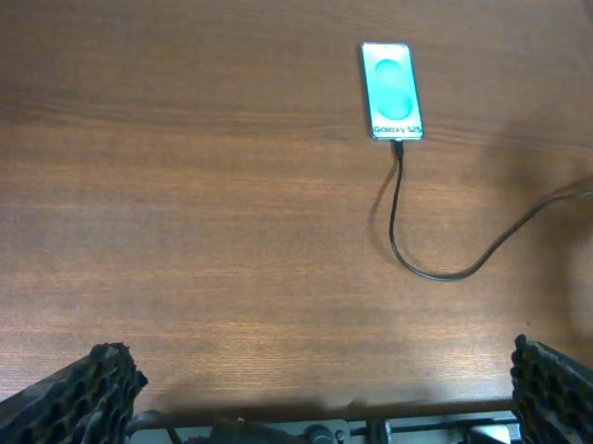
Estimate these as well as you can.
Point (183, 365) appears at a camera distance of 0.413m.
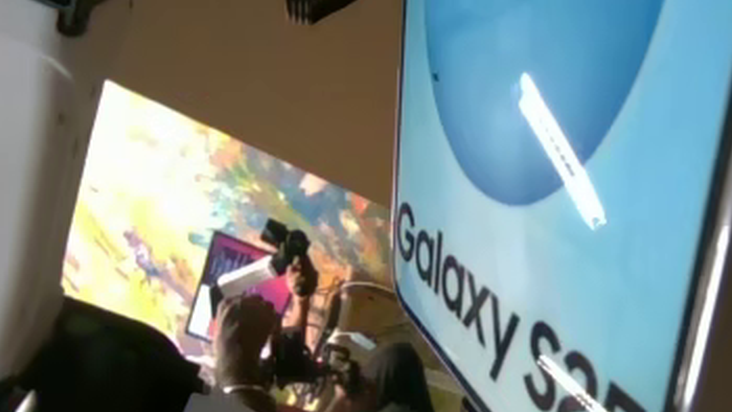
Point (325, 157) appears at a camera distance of 0.864m.
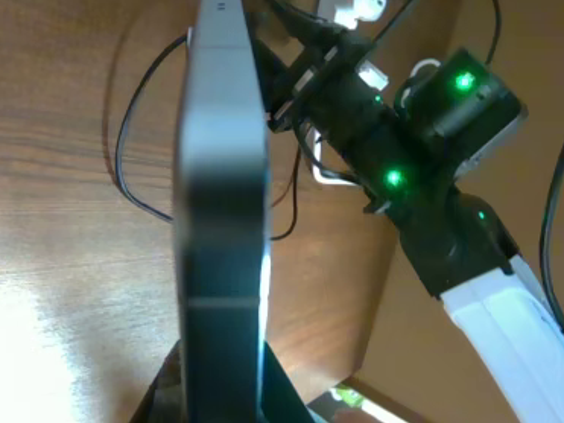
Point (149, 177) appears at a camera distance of 0.419m.
